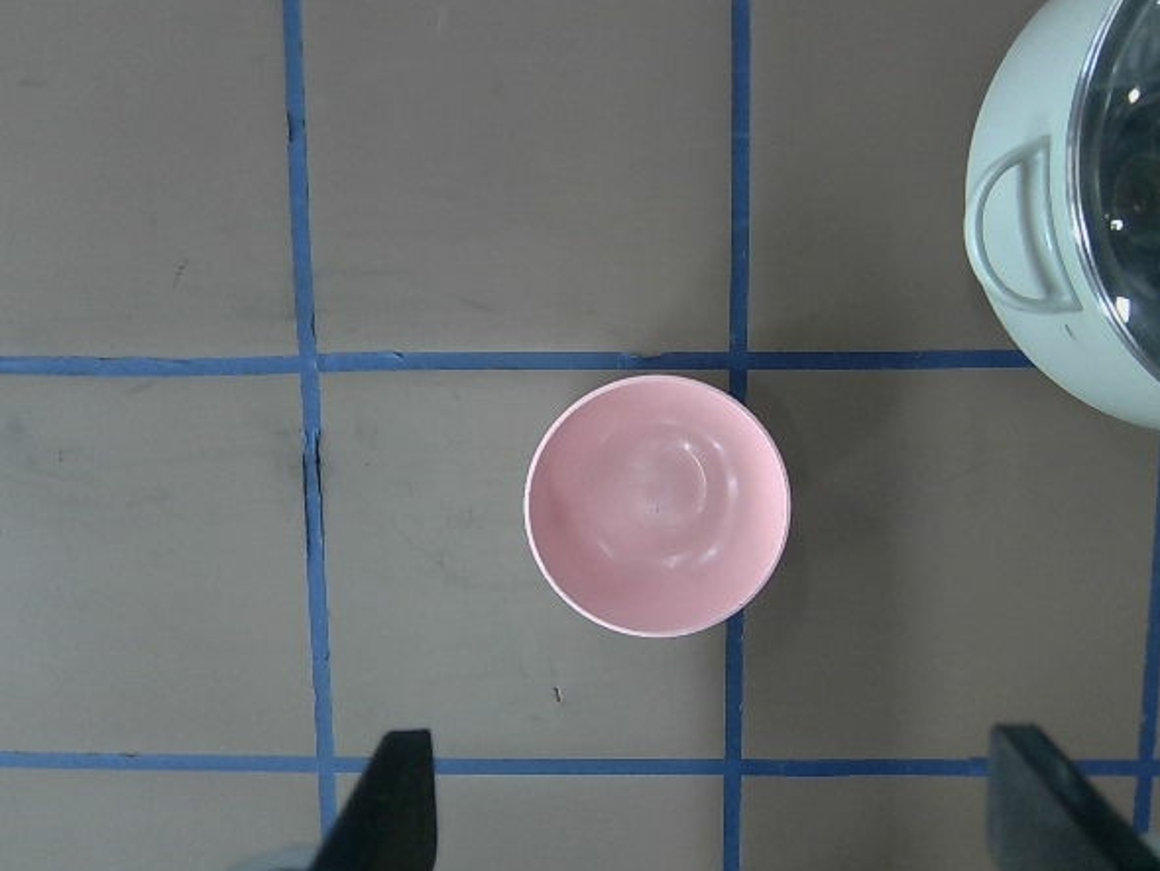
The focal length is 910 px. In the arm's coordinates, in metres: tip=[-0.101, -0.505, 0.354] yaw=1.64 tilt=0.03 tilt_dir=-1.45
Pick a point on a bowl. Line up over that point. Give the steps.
Bowl: at (657, 492)
Spot straight below the gripper: (675, 459)
Gap right in the image ≈ -0.009 m
Gap up in the image ≈ -0.019 m
Image right, in the arm's axes = (cos(yaw), sin(yaw)) = (cos(1.64), sin(1.64)) = (-0.069, 0.998)
Image up, in the arm's axes = (-sin(yaw), cos(yaw)) = (-0.998, -0.069)
Move = gap right × image right + gap up × image up = -0.009 × (-0.069, 0.998) + (-0.019) × (-0.998, -0.069) = (0.020, -0.008) m
Goal = tip + move = (-0.101, -0.505) + (0.020, -0.008) = (-0.081, -0.513) m
Distance to move = √(0.020² + (-0.008)²) = 0.022 m
Lined up before the move (within 0.02 m)? 0.022 ≥ 0.02, so no
